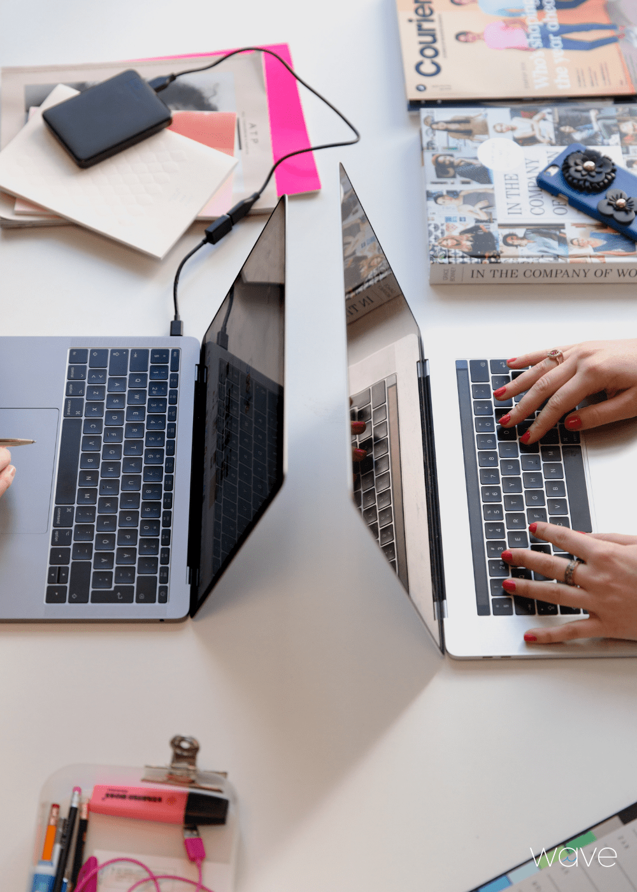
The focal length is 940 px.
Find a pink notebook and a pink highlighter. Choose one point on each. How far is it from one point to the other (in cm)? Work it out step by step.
Pink notebook: pixel (284, 122), depth ≈ 108.3 cm
Pink highlighter: pixel (160, 805), depth ≈ 75.4 cm
Difference across the image ≈ 66.7 cm
Depth difference = 108.3 - 75.4 = 32.9 cm
Total distance = sqrt(difference across the image^2 + depth difference^2) = sqrt(66.7^2 + 32.9^2) = 74.4 cm
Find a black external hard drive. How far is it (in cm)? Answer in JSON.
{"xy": [107, 118], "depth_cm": 105.5}
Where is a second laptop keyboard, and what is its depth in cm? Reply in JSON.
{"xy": [114, 478], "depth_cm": 89.5}
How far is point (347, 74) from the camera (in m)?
1.13
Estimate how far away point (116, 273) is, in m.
1.01
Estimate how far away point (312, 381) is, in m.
0.96
